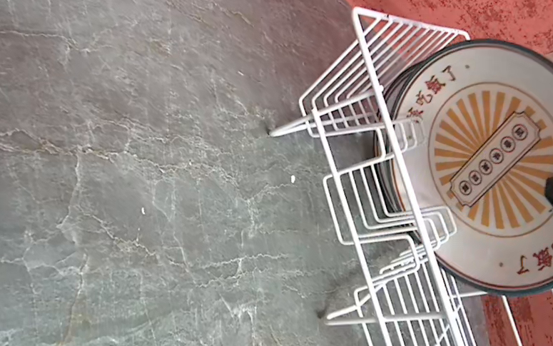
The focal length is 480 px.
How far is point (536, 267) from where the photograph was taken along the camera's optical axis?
41.3 centimetres

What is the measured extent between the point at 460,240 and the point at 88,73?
35.2 cm

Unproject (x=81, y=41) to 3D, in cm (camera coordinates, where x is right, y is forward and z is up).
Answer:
(-12.0, 27.9, 7.6)

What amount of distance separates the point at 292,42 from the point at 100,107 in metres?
0.259

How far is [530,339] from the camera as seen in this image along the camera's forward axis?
0.771 meters

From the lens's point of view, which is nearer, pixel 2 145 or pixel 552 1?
pixel 2 145

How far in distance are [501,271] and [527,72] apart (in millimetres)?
155

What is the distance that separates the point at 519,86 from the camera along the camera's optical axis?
0.400 meters

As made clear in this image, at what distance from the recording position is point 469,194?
0.454m

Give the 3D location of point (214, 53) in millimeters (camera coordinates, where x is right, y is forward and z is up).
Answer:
(-51, 381, 91)

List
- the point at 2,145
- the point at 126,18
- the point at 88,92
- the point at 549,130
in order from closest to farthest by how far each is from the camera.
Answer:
the point at 2,145 < the point at 88,92 < the point at 126,18 < the point at 549,130

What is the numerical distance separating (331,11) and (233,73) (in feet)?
0.795

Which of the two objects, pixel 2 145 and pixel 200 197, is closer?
pixel 2 145

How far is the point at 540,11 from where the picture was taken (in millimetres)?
720

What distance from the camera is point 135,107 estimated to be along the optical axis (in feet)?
0.992

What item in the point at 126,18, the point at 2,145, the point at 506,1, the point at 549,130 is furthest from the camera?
the point at 506,1

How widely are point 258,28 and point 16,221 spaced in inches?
11.28

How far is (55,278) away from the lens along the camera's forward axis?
0.237 m

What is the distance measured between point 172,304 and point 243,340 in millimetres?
65

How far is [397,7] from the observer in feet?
2.279

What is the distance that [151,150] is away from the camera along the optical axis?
0.306 meters

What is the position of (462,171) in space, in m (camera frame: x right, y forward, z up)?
(0.165, 0.457, 0.004)

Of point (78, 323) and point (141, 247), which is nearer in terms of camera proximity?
point (78, 323)
